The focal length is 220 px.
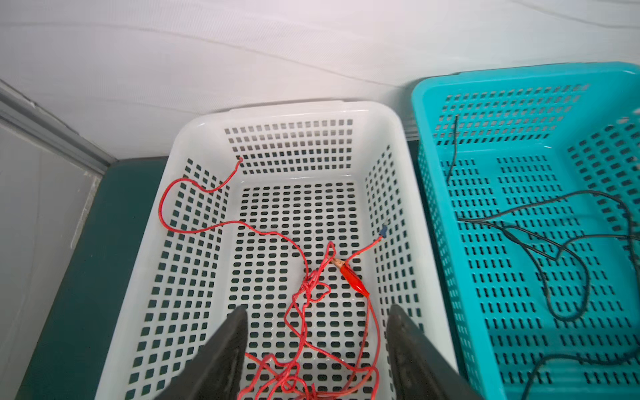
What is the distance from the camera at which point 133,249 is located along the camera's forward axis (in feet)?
1.088

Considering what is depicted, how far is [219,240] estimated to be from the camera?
304 mm

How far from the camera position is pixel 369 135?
0.281 meters

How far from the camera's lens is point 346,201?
323mm

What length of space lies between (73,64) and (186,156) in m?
0.163

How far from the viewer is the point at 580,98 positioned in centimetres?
27.7

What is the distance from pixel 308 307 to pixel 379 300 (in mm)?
84

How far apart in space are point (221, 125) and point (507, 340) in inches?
15.82

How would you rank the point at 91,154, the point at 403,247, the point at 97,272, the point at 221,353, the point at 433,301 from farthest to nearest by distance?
the point at 91,154 → the point at 97,272 → the point at 403,247 → the point at 433,301 → the point at 221,353

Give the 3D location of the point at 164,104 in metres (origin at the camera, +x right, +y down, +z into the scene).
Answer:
(-0.212, -0.115, 0.315)

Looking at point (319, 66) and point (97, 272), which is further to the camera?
point (97, 272)

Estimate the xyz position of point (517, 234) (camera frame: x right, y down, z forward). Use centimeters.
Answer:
(25.7, 5.1, 28.6)

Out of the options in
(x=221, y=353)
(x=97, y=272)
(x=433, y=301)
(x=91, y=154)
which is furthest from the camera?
(x=91, y=154)

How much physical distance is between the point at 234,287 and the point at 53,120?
13.91 inches

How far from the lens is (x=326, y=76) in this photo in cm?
28.2

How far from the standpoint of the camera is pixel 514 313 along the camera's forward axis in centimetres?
25.2

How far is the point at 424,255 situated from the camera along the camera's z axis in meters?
0.188

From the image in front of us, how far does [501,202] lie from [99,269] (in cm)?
57.1

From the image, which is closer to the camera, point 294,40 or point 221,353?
point 221,353

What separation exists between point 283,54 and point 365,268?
25.6 cm

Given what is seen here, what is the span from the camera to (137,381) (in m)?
0.188

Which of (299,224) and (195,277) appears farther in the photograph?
(299,224)

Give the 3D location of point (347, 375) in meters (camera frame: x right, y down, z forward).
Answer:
(0.034, 0.186, 0.243)
